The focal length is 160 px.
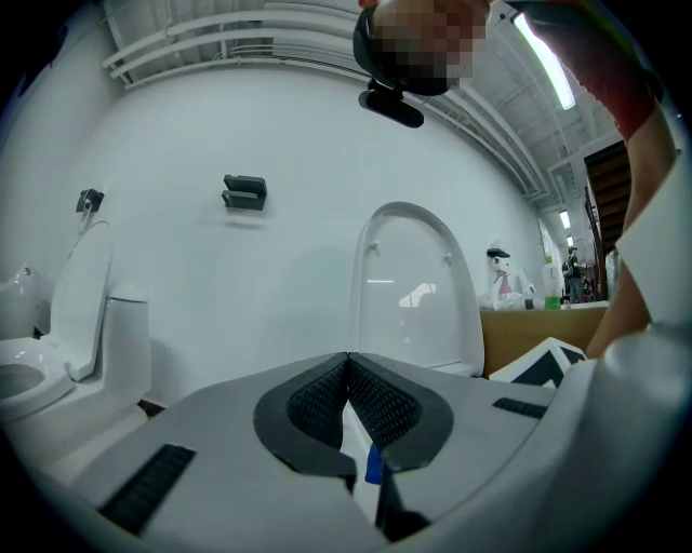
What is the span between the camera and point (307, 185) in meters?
0.727

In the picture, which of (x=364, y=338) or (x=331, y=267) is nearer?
(x=364, y=338)

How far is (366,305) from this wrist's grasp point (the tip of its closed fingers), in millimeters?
292

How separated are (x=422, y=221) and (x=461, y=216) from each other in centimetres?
85.1

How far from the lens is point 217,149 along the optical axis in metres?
0.617

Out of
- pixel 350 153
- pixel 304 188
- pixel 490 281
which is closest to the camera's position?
pixel 304 188

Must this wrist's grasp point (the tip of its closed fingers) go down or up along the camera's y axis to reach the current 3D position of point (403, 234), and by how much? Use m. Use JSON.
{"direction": "up", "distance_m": 0.175}

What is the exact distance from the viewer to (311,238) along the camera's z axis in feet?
2.285

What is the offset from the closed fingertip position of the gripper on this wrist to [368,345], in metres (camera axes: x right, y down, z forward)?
(0.048, 0.117, 0.257)

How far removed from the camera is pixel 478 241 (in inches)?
42.81

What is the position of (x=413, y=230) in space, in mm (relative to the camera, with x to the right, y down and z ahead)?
(226, -141, 504)

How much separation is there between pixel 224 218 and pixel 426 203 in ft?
3.709

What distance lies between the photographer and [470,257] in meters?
1.018

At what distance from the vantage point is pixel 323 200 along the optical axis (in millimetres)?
739

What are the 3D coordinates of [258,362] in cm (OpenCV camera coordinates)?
(-34.3, 35.8, 56.4)

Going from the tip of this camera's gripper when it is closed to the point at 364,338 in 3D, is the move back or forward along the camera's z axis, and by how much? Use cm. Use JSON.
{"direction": "forward", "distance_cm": 26.1}

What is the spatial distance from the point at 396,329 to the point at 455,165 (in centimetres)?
166.5

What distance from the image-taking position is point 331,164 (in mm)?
784

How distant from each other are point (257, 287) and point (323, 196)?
1.693 feet

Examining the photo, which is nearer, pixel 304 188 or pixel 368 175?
pixel 304 188

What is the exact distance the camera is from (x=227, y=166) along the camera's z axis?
62.5 centimetres

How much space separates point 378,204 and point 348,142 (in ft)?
1.550

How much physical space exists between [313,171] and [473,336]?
965 millimetres

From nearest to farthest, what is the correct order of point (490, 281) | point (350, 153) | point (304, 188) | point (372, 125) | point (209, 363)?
point (209, 363) < point (304, 188) < point (350, 153) < point (372, 125) < point (490, 281)

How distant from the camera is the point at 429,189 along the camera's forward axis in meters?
0.986

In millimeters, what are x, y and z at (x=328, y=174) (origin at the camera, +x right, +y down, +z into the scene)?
(-86, -514, 768)

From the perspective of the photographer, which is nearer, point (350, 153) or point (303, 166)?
point (303, 166)
